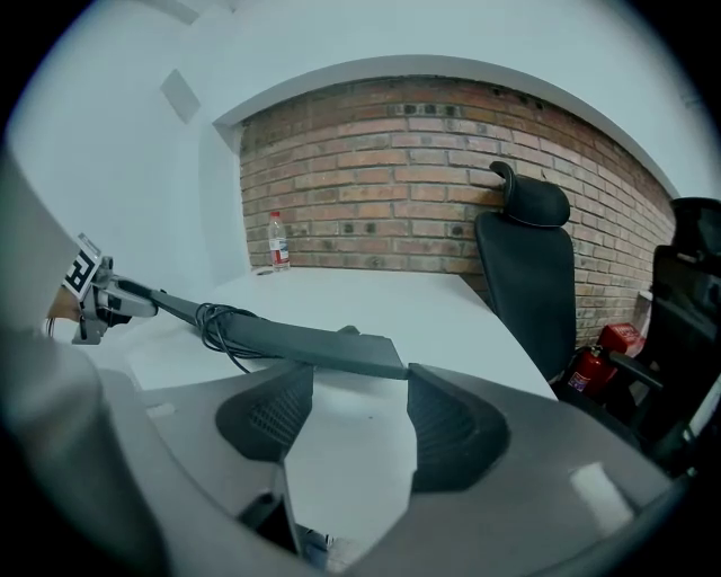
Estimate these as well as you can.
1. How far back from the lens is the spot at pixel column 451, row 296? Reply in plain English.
In camera coordinates, the spot at pixel column 451, row 296 has a depth of 38 cm.
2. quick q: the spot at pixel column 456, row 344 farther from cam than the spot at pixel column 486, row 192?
no
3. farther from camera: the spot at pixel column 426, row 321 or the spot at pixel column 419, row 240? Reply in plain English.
Between the spot at pixel column 426, row 321 and the spot at pixel column 419, row 240, the greater distance from the camera belongs to the spot at pixel column 419, row 240.
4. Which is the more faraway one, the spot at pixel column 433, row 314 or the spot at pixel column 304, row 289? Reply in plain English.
Between the spot at pixel column 304, row 289 and the spot at pixel column 433, row 314, the one that lies farther from the camera is the spot at pixel column 304, row 289.
